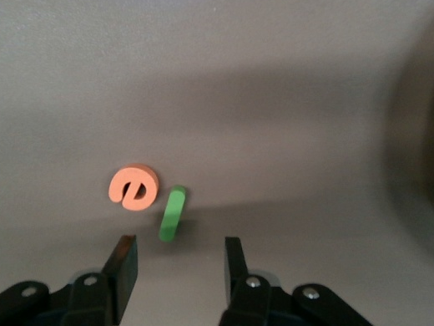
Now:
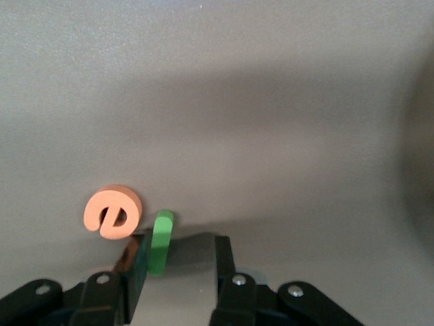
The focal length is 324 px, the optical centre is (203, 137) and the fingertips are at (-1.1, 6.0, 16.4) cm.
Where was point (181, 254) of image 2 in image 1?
[191, 225]
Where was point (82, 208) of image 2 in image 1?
[107, 182]
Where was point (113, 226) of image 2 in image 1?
[133, 198]
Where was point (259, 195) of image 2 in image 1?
[262, 177]
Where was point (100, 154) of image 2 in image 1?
[124, 135]
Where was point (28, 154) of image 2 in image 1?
[61, 134]
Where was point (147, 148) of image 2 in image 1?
[164, 131]
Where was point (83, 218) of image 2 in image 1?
[108, 191]
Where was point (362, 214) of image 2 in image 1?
[353, 198]
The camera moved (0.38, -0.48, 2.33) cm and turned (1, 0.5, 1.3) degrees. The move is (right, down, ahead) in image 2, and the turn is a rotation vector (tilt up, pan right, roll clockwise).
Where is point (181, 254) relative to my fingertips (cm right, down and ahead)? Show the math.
In image 1: (191, 225)
Lens distortion: small
Corrected for the turn = (191, 225) rotated by (-1, -0.5, -1.3) degrees = (190, 231)
Parallax in y = 231 - 254 = -23 px
Pixels from centre = 231 - 137 = 94 px
Depth = (focal length * move down - pixels from centre * move ahead) / parallax = (324 * (-0.48) - 94 * 2.33) / (-23) = (-155.52 - 219.02) / (-23) = -374.54 / (-23) = 16.3 cm
Right of the camera = (x - centre x) * depth / focal length = (181 - 203) * 16.3 / 324 = -1.1 cm
Down from the camera = (y - centre y) * depth / focal length = (254 - 137) * 16.3 / 324 = 5.9 cm
From the fingertips = (right, down, depth) - fingertips = (-1.1, 5.9, 16.3) - (-1.1, 6.0, 16.4) = (0.0, -0.1, -0.1) cm
If I closed now, would that point be between the fingertips? yes
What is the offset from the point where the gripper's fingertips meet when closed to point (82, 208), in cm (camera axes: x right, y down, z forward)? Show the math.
In image 1: (107, 182)
Lens distortion: small
Corrected for the turn = (107, 182) rotated by (-1, -0.5, -1.3) degrees = (105, 190)
Parallax in x = 105 - 82 = 23 px
Pixels from centre = 105 - 203 = -98 px
Depth = (focal length * move right - pixels from centre * move ahead) / parallax = (324 * 0.38 - (-98) * 2.33) / 23 = (123.12 - (-228.34)) / 23 = 351.46 / 23 = 15.3 cm
Right of the camera = (x - centre x) * depth / focal length = (82 - 203) * 15.3 / 324 = -5.7 cm
Down from the camera = (y - centre y) * depth / focal length = (208 - 137) * 15.3 / 324 = 3.4 cm
From the fingertips = (right, down, depth) - fingertips = (-5.7, 3.4, 15.3) - (-1.1, 6.0, 16.4) = (-4.6, -2.6, -1.1) cm
If I closed now, would that point be between the fingertips? no
